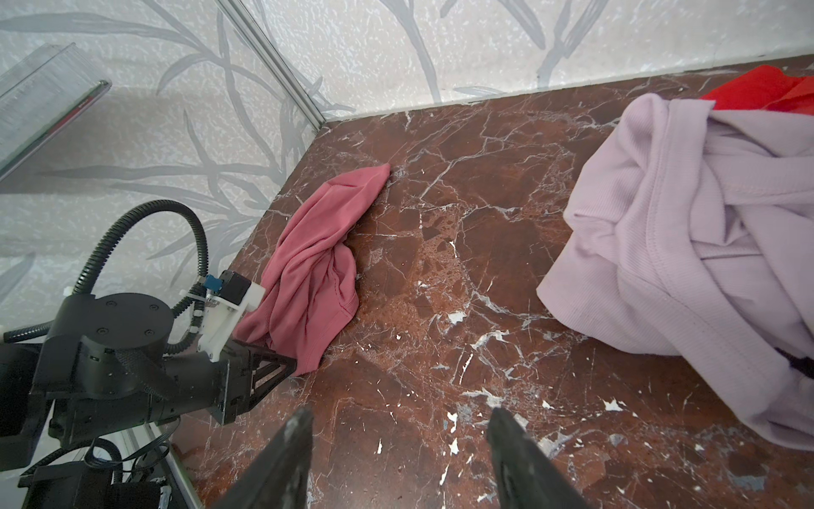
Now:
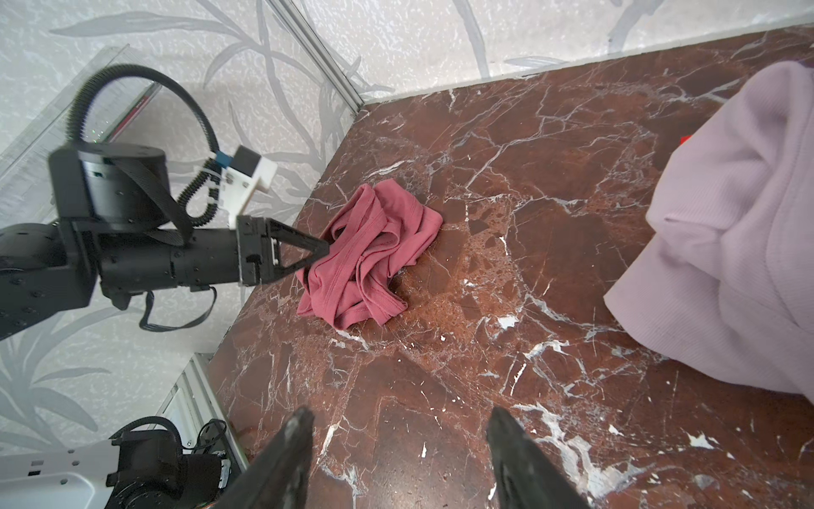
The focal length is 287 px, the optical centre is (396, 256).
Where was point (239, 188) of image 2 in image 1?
moved
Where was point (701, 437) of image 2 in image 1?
[613, 401]
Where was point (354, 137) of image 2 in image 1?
[315, 151]
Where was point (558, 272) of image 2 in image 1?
[499, 271]
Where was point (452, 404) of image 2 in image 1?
[406, 398]
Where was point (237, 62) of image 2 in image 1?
[194, 73]
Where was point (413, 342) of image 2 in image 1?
[370, 343]
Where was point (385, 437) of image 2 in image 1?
[341, 439]
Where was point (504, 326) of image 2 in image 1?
[453, 321]
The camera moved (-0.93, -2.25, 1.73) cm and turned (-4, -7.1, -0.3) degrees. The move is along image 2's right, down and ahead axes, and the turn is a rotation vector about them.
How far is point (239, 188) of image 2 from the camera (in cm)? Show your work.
In image 1: it moved, so can't triangulate
Depth by eye ≈ 32.2 cm
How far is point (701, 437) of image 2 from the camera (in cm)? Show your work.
In image 1: (613, 401)
Lens distortion: small, but non-square pixels can throw off triangulation
Depth by eye ≈ 20.6 cm
